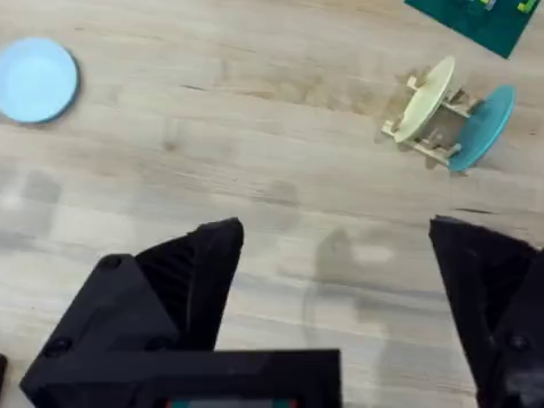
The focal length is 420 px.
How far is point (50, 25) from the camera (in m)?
0.562
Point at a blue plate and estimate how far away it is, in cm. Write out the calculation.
Location: (34, 79)
Edge pixels: (34, 37), (34, 122)
Apparent size = 122 - 37 = 85 px
Physical size ≈ 11.8 cm
Distance = focal length × physical size / apparent size = 420 × 11.8 / 85 = 58.3 cm
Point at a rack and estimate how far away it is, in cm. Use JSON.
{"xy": [431, 138], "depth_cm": 54.3}
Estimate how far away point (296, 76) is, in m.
0.556
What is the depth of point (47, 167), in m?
0.541
